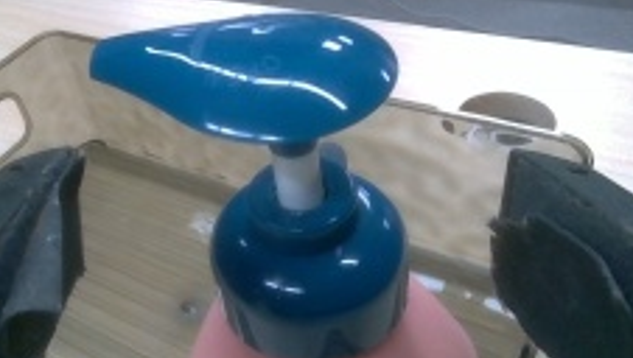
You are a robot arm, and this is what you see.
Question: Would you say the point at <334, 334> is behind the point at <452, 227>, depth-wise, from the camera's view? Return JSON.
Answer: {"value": false}

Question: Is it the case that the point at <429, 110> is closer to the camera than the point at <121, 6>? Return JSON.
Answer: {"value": true}

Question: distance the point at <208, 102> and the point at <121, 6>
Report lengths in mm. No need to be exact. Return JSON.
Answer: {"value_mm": 444}

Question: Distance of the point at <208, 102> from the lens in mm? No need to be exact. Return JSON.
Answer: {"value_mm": 86}

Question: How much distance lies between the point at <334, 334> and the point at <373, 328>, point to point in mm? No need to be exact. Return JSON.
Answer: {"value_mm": 8}

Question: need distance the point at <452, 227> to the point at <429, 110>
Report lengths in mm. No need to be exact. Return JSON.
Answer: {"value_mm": 60}

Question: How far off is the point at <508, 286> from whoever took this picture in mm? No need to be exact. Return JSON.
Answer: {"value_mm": 99}

